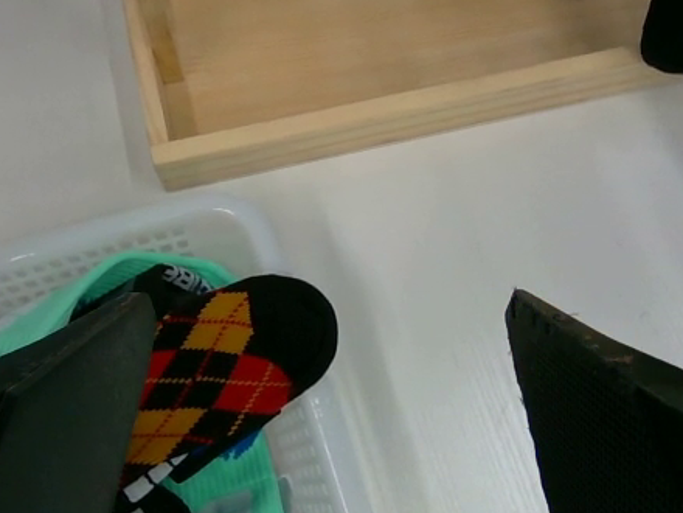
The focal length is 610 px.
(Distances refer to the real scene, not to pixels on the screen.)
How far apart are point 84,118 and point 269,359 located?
11.20 inches

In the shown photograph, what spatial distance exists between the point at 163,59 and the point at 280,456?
0.30m

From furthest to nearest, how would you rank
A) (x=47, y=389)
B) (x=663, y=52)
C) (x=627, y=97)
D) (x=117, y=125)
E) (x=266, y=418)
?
(x=627, y=97) > (x=117, y=125) > (x=663, y=52) > (x=266, y=418) > (x=47, y=389)

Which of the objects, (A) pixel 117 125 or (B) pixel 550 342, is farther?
(A) pixel 117 125

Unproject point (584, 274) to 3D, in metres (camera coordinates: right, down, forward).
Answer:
(0.185, 0.013, 0.470)

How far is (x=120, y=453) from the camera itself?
0.13 m

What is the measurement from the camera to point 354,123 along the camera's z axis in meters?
0.44

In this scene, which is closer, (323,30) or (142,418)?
(142,418)

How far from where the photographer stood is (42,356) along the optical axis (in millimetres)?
101

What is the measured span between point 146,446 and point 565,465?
0.855ft

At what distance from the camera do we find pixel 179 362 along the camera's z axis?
1.085ft

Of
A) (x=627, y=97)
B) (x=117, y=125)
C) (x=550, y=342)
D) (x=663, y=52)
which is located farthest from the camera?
(x=627, y=97)

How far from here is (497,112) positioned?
1.603ft

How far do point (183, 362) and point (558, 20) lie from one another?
43.7 cm

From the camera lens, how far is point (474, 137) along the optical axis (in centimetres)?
49.8

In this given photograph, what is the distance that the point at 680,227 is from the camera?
19.19 inches

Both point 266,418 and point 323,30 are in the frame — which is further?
point 323,30

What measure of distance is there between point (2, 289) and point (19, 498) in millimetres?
297

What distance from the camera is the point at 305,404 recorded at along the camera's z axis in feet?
1.08

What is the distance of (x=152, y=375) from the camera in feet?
1.07

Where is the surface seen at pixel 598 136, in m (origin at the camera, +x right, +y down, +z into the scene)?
(0.214, -0.101, 0.507)

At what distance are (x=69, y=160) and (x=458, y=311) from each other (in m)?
0.32

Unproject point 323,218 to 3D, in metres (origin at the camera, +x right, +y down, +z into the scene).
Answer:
(-0.014, -0.030, 0.468)
